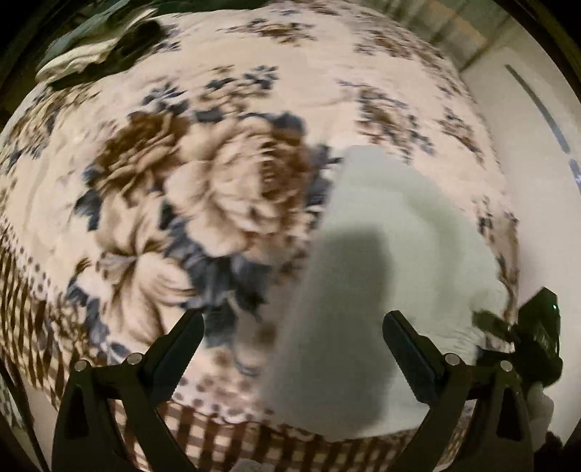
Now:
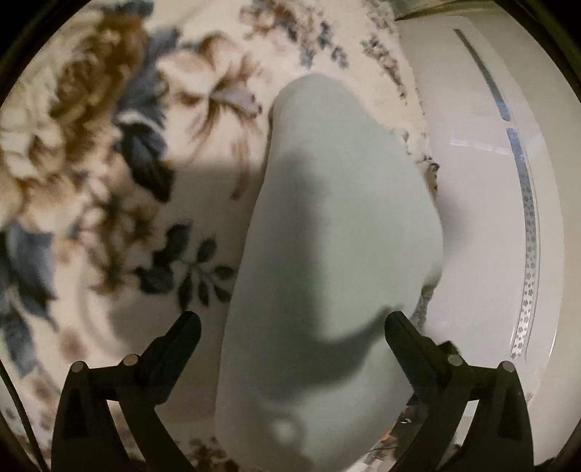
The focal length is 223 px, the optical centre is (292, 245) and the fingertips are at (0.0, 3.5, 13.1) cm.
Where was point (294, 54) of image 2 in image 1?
[395, 153]
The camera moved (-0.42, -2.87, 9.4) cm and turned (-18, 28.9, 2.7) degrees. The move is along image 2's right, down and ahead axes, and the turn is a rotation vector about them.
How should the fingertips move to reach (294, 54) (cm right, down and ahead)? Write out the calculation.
Same point in image 1: (395, 153)
Lens distortion: too large to triangulate
Depth: about 16.3 cm
Right of the camera: about 0.2 cm
Down from the camera: about -19.4 cm
From the fingertips = (right, down, depth) - fingertips = (0.2, -19.4, 16.3) - (0.0, 3.5, 13.1) = (0.2, -22.9, 3.2) cm
Would closing now pinch that exact spot? no
